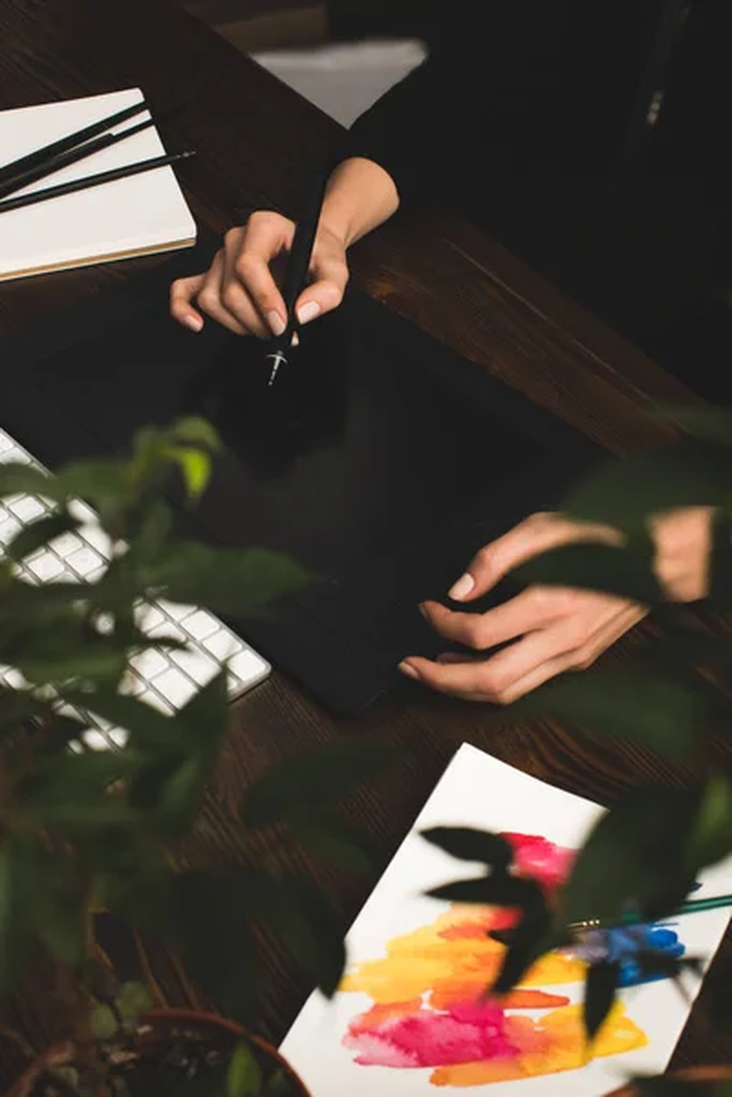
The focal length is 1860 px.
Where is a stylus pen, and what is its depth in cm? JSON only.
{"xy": [299, 269], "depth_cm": 109.1}
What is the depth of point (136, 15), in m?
1.344
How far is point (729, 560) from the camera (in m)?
0.585
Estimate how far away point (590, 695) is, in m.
0.577
